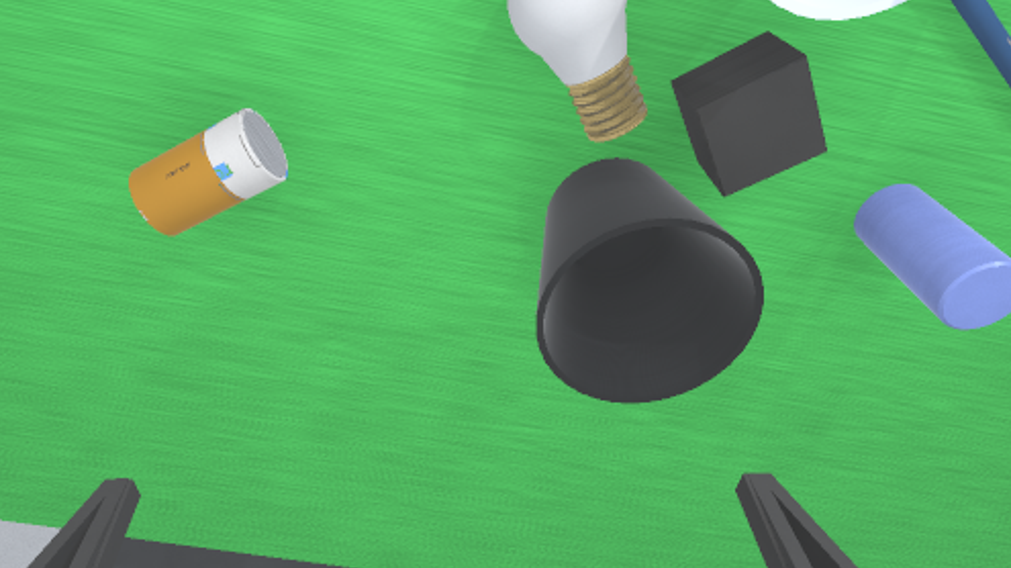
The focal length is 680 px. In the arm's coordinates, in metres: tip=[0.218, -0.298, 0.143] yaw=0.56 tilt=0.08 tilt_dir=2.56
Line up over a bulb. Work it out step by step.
Bulb: pixel (585, 56)
Going straight down, the gripper lands at: (450, 107)
Error right in the image ≈ 0.050 m
Error up in the image ≈ 0.030 m
Image right, in the arm's axes = (cos(yaw), sin(yaw)) = (cos(0.56), sin(0.56)) = (0.847, 0.531)
Image up, in the arm's axes = (-sin(yaw), cos(yaw)) = (-0.531, 0.847)
Move = error right * image right + error up * image up = 0.050 * (0.847, 0.531) + 0.030 * (-0.531, 0.847) = (0.026, 0.052) m
Target = tip + move = (0.218, -0.298) + (0.026, 0.052) = (0.244, -0.246) m
Distance to move = sqrt(0.026^2 + 0.052^2) = 0.058 m
Lined up to begin with (within 0.02 m)? 0.058 >= 0.02, so no
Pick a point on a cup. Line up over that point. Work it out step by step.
Cup: pixel (640, 287)
Going straight down, the gripper lands at: (450, 107)
Error right in the image ≈ 0.090 m
Error up in the image ≈ -0.077 m
Image right, in the arm's axes = (cos(yaw), sin(yaw)) = (cos(0.56), sin(0.56)) = (0.847, 0.531)
Image up, in the arm's axes = (-sin(yaw), cos(yaw)) = (-0.531, 0.847)
Move = error right * image right + error up * image up = 0.090 * (0.847, 0.531) + (-0.077) * (-0.531, 0.847) = (0.117, -0.017) m
Target = tip + move = (0.218, -0.298) + (0.117, -0.017) = (0.335, -0.315) m
Distance to move = sqrt(0.117^2 + (-0.017)^2) = 0.118 m
Lined up to begin with (within 0.02 m)? 0.118 >= 0.02, so no
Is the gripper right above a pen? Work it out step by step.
Pen: pixel (1007, 58)
Going straight down, the gripper lands at: (450, 107)
Error right in the image ≈ 0.221 m
Error up in the image ≈ 0.022 m
Image right, in the arm's axes = (cos(yaw), sin(yaw)) = (cos(0.56), sin(0.56)) = (0.847, 0.531)
Image up, in the arm's axes = (-sin(yaw), cos(yaw)) = (-0.531, 0.847)
Move = error right * image right + error up * image up = 0.221 * (0.847, 0.531) + 0.022 * (-0.531, 0.847) = (0.176, 0.136) m
Target = tip + move = (0.218, -0.298) + (0.176, 0.136) = (0.394, -0.162) m
Distance to move = sqrt(0.176^2 + 0.136^2) = 0.222 m
Lined up (within 0.02 m)? 0.222 >= 0.02, so no
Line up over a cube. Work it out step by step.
Cube: pixel (750, 113)
Going straight down, the gripper lands at: (450, 107)
Error right in the image ≈ 0.113 m
Error up in the image ≈ 0.011 m
Image right, in the arm's axes = (cos(yaw), sin(yaw)) = (cos(0.56), sin(0.56)) = (0.847, 0.531)
Image up, in the arm's axes = (-sin(yaw), cos(yaw)) = (-0.531, 0.847)
Move = error right * image right + error up * image up = 0.113 * (0.847, 0.531) + 0.011 * (-0.531, 0.847) = (0.090, 0.069) m
Target = tip + move = (0.218, -0.298) + (0.090, 0.069) = (0.308, -0.229) m
Distance to move = sqrt(0.090^2 + 0.069^2) = 0.113 m
Lined up to begin with (within 0.02 m)? 0.113 >= 0.02, so no
